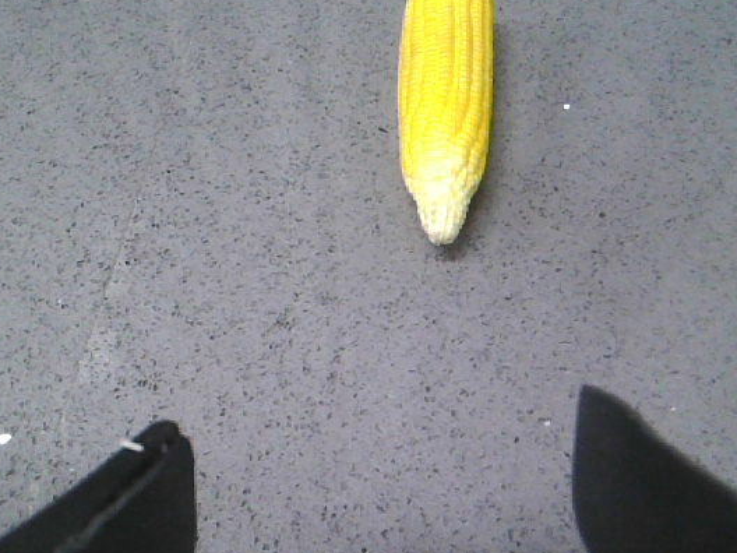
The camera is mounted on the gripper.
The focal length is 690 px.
Q: From the viewpoint of this shot, is the point at (85, 510) under 0.034 m away? (Y/N)
A: N
Q: The point at (592, 161) vs the point at (734, 307), which is nearer the lens?
A: the point at (734, 307)
Q: Please estimate how far the point at (85, 510) lies from the point at (585, 173).
A: ~0.325 m
Q: I wonder if the point at (49, 374) is further away from the camera than the point at (588, 137). (Y/N)
A: N
